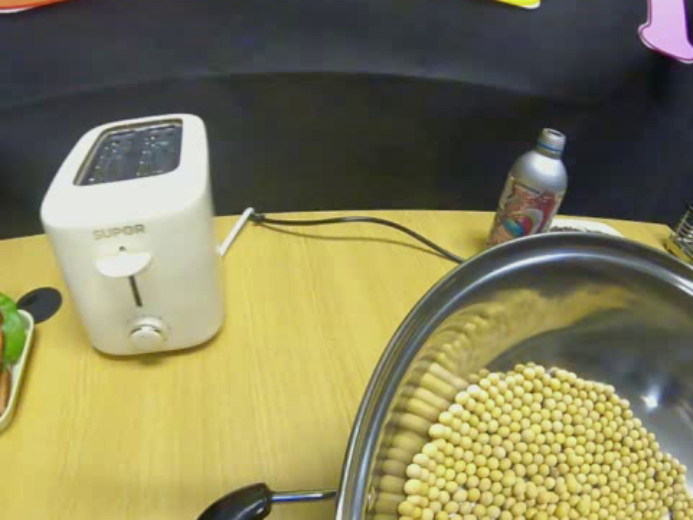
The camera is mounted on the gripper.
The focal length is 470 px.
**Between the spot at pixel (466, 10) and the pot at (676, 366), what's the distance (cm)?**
About 56.8 cm

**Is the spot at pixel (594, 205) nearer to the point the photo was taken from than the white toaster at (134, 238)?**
No

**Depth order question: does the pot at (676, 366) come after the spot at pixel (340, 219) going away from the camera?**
No

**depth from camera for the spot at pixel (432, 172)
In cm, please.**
About 68.9 cm

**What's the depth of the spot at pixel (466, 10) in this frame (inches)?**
About 21.2 in

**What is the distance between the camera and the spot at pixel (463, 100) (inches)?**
About 24.6 in

